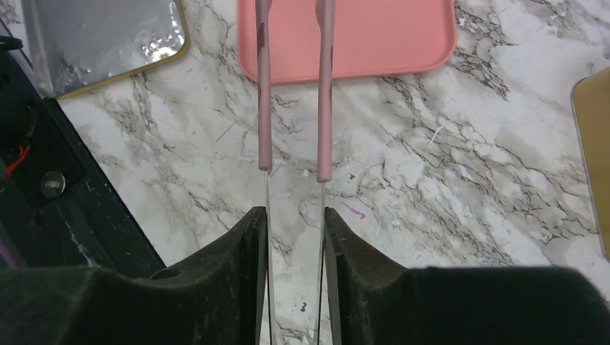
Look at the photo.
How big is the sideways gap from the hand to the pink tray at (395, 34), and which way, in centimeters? right: 9.7
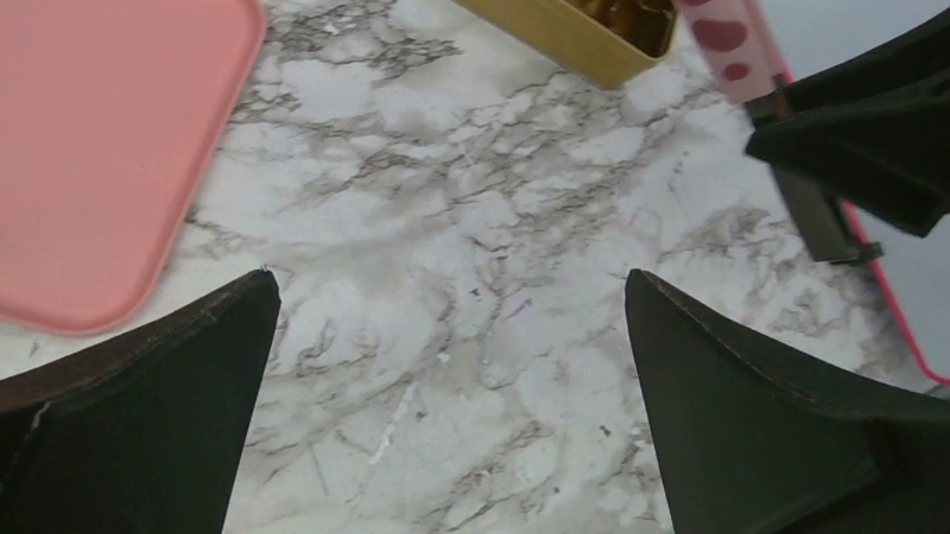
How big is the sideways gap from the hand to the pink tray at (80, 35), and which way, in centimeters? left: 20.8
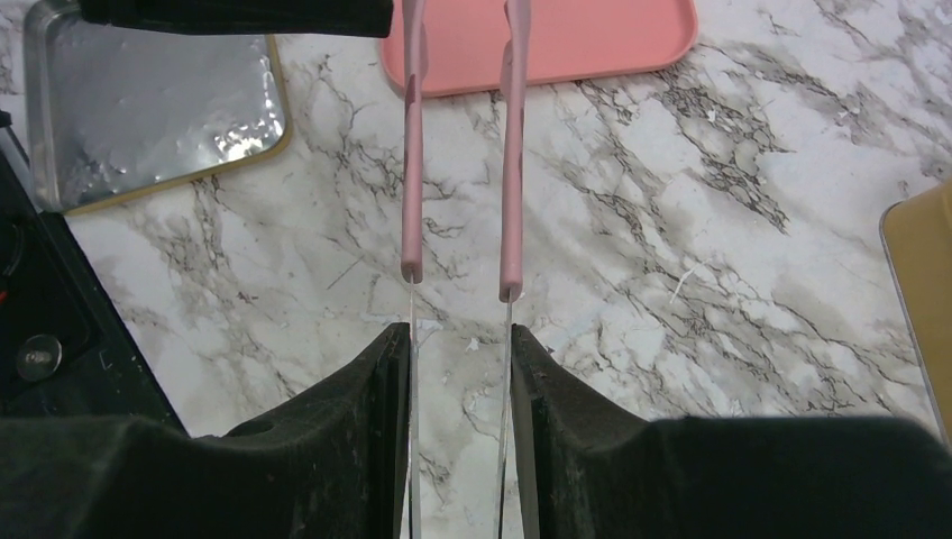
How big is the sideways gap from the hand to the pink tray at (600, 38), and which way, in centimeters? right: 9.2
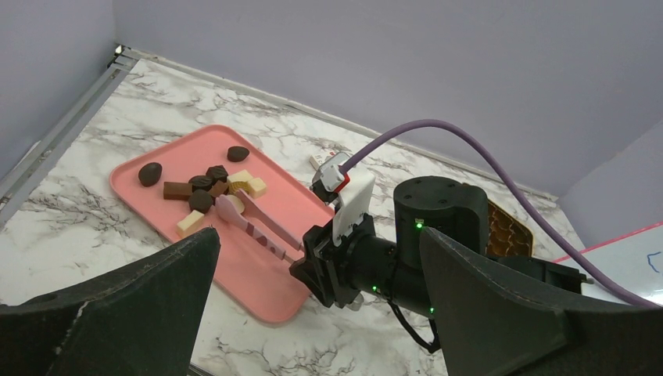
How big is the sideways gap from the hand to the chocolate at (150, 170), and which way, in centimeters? left: 24.0
